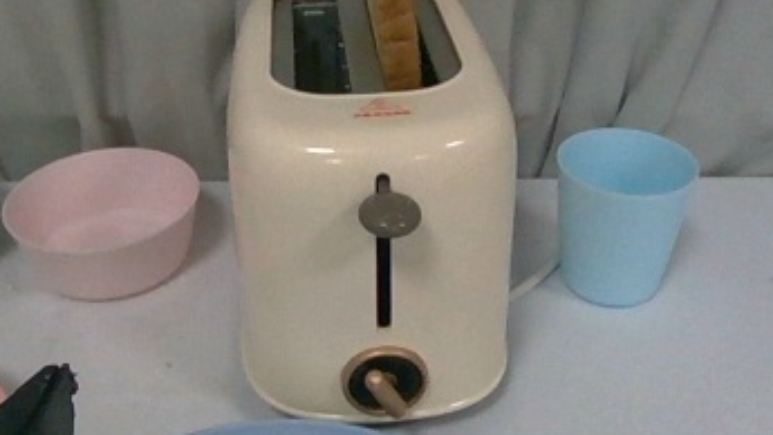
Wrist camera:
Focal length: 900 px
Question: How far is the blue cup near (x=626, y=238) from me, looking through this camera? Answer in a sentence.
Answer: The blue cup near (x=626, y=238) appears at a camera distance of 0.485 m.

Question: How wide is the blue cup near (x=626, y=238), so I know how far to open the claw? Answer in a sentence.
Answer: The breadth of the blue cup near (x=626, y=238) is about 0.066 m.

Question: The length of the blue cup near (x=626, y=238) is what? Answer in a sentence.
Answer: At full length, the blue cup near (x=626, y=238) measures close to 0.103 m.

